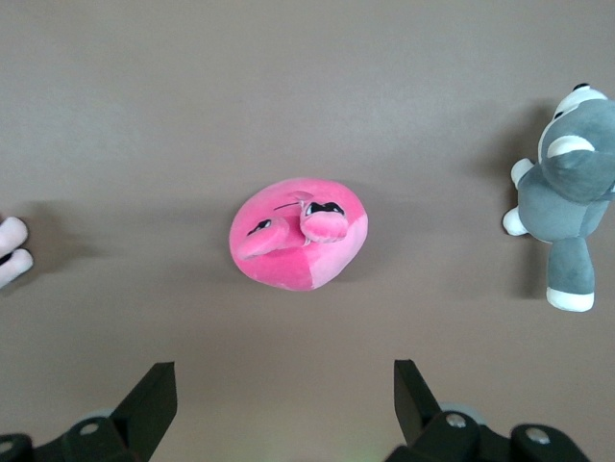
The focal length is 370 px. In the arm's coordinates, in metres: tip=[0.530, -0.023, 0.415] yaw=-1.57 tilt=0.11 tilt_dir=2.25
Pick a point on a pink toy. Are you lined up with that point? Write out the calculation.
Pink toy: pixel (300, 230)
Where the gripper would land: (317, 241)
Error right in the picture ≈ -0.019 m
Error up in the picture ≈ 0.014 m
Picture right, in the arm's axes = (cos(yaw), sin(yaw)) = (cos(-1.57), sin(-1.57)) = (0.001, -1.000)
Picture up, in the arm's axes = (-sin(yaw), cos(yaw)) = (1.000, 0.001)
Move = error right × picture right + error up × picture up = -0.019 × (0.001, -1.000) + 0.014 × (1.000, 0.001) = (0.014, 0.019) m
Goal = tip + move = (0.530, -0.023) + (0.014, 0.019) = (0.544, -0.004) m
Distance to move = √(0.014² + 0.019²) = 0.024 m
Lined up (within 0.02 m)? 0.024 ≥ 0.02, so no
